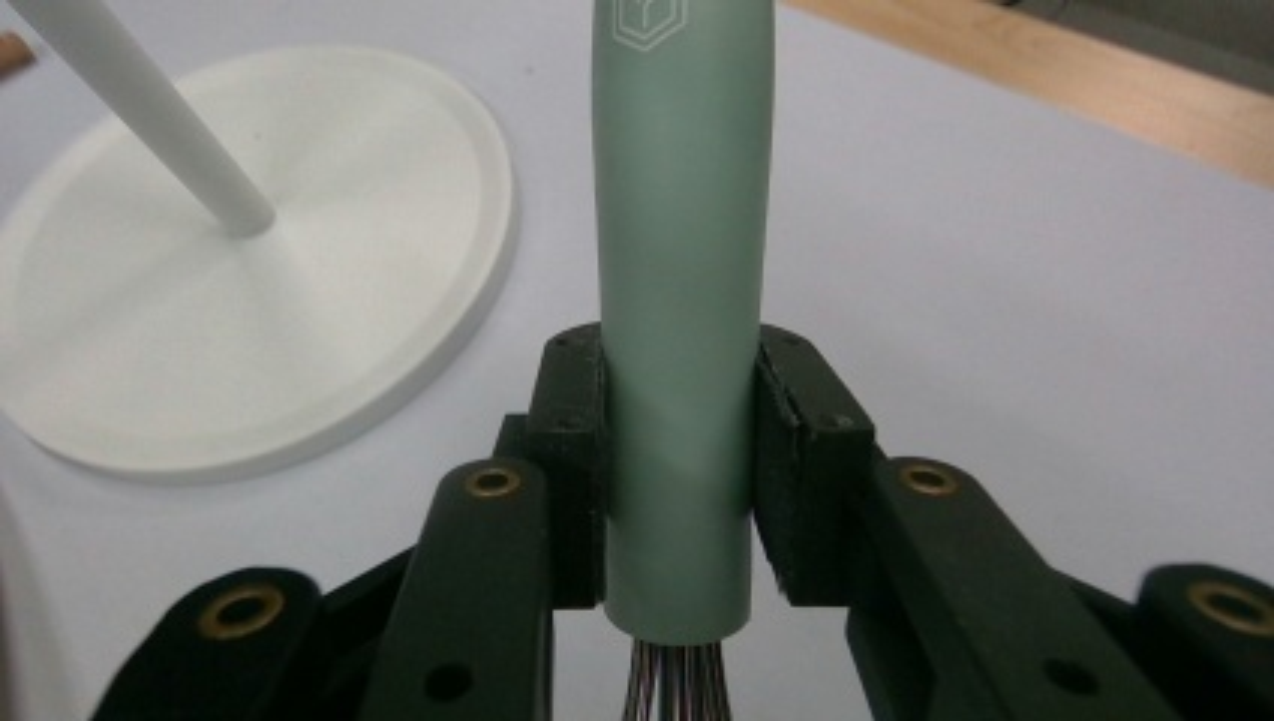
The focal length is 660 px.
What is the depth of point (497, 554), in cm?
6.0
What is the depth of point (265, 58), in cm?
29.9
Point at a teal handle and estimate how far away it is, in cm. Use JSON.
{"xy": [683, 52], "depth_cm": 7.7}
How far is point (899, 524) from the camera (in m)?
0.07
